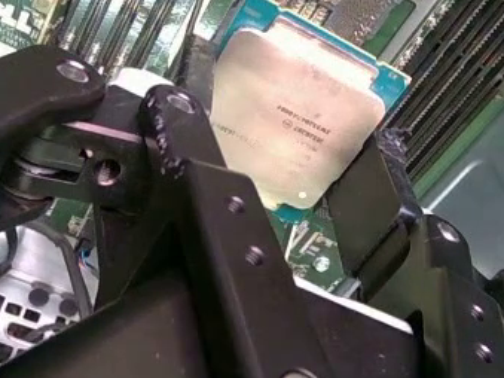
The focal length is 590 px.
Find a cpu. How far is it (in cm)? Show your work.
Position in the image: (298, 97)
Endpoints: (214, 73), (357, 152)
Apparent span = sqrt((357 - 214)**2 + (152 - 73)**2) = 163 px
Actual span ~ 4.1 cm
Depth = focal length * actual span / apparent span = 590 * 4.1 / 163 = 14.8 cm
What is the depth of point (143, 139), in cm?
10.3
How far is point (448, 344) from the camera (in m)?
0.08
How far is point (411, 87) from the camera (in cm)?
22.9
